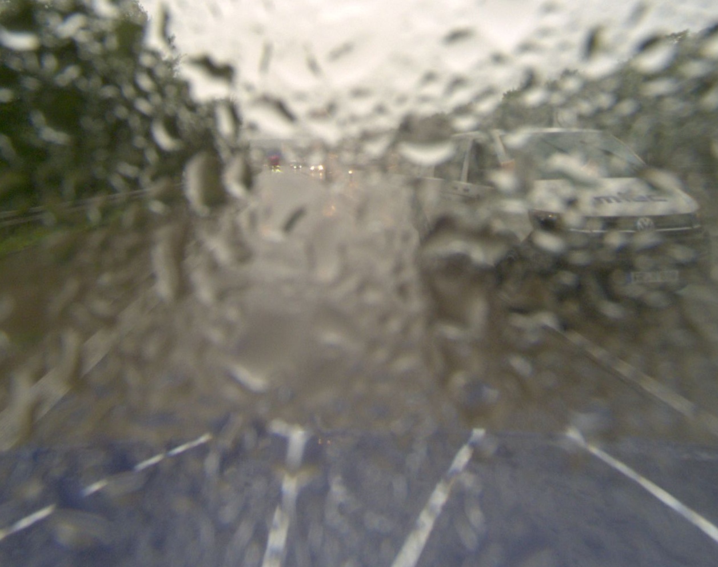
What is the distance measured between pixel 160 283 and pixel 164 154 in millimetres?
32055

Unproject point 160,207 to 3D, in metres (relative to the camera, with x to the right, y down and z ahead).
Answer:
(-7.83, -2.88, 19.43)

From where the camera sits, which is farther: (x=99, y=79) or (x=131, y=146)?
(x=131, y=146)

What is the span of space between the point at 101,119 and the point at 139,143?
26.1ft

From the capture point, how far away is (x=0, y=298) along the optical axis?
21.7 ft

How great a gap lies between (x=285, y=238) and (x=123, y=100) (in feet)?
59.5

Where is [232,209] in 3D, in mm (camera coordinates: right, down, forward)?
(-4786, -2697, 18752)

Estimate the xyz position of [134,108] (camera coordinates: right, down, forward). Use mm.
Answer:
(-13148, -9901, 27622)

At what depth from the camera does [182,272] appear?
8.16m

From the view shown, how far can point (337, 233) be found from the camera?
12.0 meters

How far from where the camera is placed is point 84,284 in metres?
7.12

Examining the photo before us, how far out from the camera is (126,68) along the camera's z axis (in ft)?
65.1

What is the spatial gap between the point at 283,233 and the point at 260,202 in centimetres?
1023

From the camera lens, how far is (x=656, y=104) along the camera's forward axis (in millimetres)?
55648

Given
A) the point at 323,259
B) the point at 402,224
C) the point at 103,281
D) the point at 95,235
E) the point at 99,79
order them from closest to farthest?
the point at 103,281
the point at 323,259
the point at 402,224
the point at 95,235
the point at 99,79

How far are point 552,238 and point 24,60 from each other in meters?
19.7

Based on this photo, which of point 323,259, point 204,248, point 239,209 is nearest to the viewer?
point 323,259

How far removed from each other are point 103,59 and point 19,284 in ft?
54.6

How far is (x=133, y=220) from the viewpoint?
52.2ft

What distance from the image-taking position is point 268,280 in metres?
7.53

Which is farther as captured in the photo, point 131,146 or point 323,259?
point 131,146

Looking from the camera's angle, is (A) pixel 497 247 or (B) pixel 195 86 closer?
(A) pixel 497 247

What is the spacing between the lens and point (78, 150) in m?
20.5
